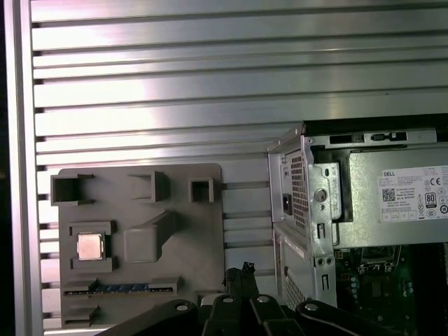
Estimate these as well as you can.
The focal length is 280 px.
- what is distance of the cpu at 88,246 to the camera
(Unit: millimeters)
= 356
- How far is point 309,180 from the cpu at 88,246? (Unit: millimeters)
= 295
- How far into the scene is point 163,257, counting from the camera? (Unit: millimeters)
= 370
- Camera distance of point 78,32? (Unit: millimeters)
= 386
- Pick the nearer of point 398,282 and point 340,203.
= point 340,203
- Would you say point 391,102 sits under 900 mm away from the camera?
= Yes
- distance camera point 309,180
(Unit: millimeters)
= 208
- What's the camera's distance to point 53,37? (Unit: millimeters)
= 385
